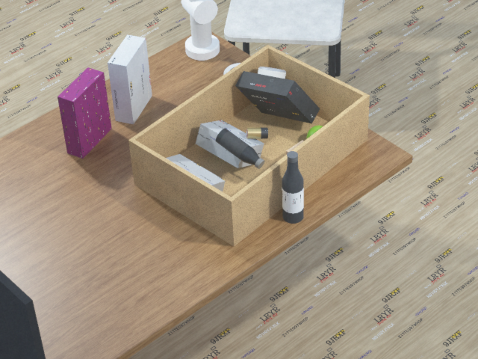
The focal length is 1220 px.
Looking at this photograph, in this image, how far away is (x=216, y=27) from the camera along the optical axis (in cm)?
540.8

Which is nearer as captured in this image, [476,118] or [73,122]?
[73,122]

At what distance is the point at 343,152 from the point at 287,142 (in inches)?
7.20

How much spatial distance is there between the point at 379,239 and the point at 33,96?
1.63m

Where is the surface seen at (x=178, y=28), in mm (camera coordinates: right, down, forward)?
(-267, -668, 5411)

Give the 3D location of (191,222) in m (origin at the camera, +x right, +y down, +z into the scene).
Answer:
(-0.135, 0.122, 3.462)

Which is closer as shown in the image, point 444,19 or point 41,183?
point 41,183

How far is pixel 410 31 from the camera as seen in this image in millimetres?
5325

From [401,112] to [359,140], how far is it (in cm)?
129.0

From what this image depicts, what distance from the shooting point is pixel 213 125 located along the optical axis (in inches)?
143.38

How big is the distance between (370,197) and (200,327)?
0.88 metres

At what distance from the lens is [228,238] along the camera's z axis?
3384 millimetres

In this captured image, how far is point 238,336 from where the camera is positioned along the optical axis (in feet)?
13.34

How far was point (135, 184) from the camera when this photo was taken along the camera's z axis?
11.767 ft

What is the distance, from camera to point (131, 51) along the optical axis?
3.70 meters

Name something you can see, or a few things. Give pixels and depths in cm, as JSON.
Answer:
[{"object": "battery", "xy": [257, 133], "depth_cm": 359.3}, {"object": "box", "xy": [130, 79], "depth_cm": 369.9}]

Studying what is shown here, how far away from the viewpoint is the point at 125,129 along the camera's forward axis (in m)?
3.78
